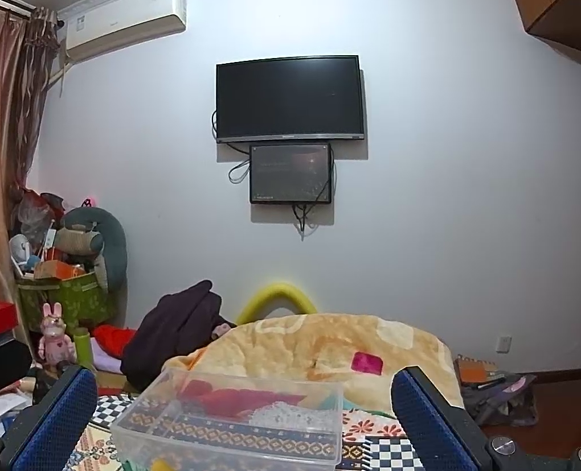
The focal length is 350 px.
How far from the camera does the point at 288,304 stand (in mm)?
1766

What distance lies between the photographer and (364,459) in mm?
373

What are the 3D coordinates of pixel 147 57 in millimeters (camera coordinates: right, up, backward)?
(-801, 1089, -1790)

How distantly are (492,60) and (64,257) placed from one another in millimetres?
2620

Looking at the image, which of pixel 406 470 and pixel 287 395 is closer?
pixel 406 470

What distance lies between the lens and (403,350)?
0.916 meters

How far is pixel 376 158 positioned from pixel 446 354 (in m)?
1.034

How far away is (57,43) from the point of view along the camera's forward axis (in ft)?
6.001

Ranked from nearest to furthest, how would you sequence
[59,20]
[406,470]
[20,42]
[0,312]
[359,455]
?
[406,470]
[359,455]
[0,312]
[20,42]
[59,20]

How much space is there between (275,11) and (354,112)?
753mm

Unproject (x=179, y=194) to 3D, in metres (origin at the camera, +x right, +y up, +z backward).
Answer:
(-0.590, 0.226, -1.821)

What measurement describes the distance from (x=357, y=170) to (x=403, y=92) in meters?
0.487

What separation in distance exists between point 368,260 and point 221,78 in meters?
1.177

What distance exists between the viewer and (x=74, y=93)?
1.876m

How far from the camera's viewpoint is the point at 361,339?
0.941 metres

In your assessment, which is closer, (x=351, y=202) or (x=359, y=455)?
(x=359, y=455)

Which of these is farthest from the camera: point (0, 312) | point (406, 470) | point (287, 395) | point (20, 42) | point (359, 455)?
point (20, 42)

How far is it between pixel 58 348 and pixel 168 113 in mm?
1352

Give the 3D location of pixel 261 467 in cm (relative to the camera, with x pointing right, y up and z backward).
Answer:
(-2.3, -23.0, -29.6)

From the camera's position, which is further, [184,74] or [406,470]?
[184,74]

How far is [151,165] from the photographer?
1.832 metres

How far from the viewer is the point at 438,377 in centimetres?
82.3

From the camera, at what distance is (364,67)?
64.36 inches
